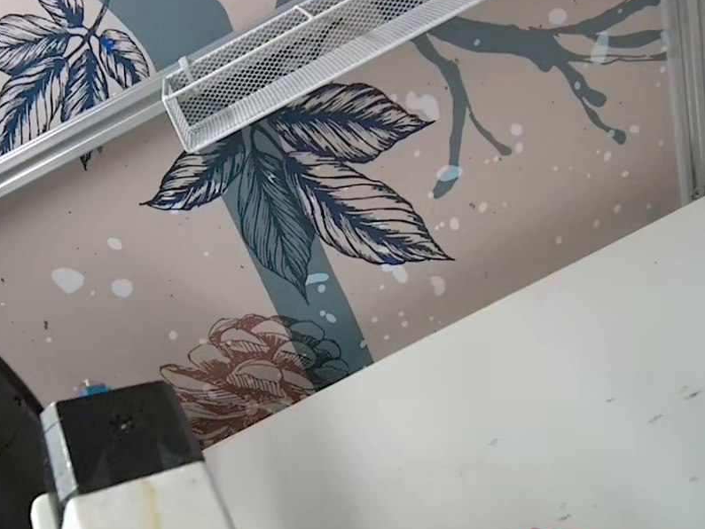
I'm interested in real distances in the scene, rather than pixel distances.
- Distance (point column 189, row 204, point column 556, row 1): 44.5cm
- point column 189, row 204 distance from viewpoint: 66.7cm
- nearest pick (point column 529, row 204, point column 386, row 2): point column 386, row 2
- measured depth of point column 493, row 264: 79.2cm
- point column 493, row 264 to point column 529, row 204 straight line: 8.1cm
- estimated 3D distance, point column 588, row 122 to point column 386, row 2: 30.0cm
